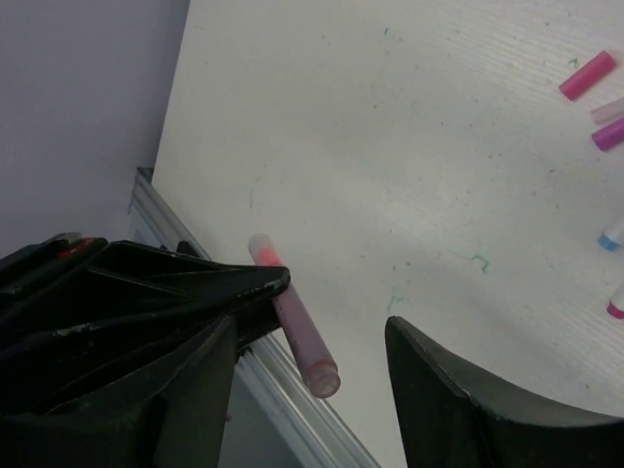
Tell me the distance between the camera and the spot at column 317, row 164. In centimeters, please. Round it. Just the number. 44
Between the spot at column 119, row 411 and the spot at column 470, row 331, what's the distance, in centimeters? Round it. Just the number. 31
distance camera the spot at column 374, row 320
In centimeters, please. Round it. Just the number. 40
